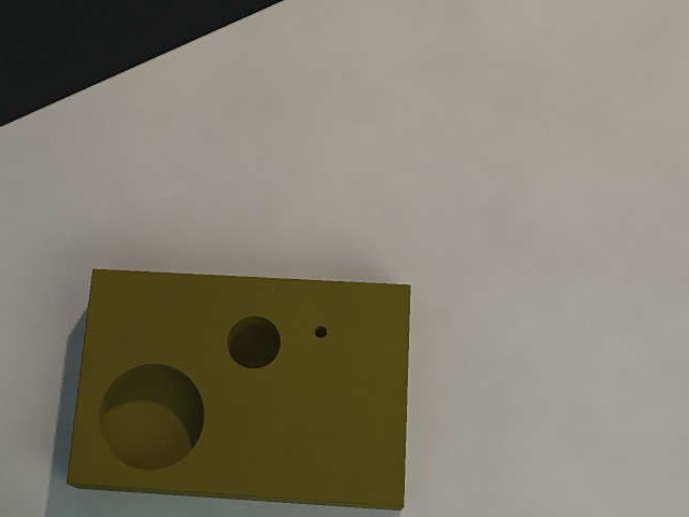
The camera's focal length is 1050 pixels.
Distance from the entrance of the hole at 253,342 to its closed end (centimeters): 1.5
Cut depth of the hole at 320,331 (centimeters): 0.5
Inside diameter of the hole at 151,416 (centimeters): 4.3
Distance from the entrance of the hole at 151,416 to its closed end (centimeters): 1.1
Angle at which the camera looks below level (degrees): 73
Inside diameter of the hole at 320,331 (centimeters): 0.5
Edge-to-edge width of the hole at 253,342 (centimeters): 2.2
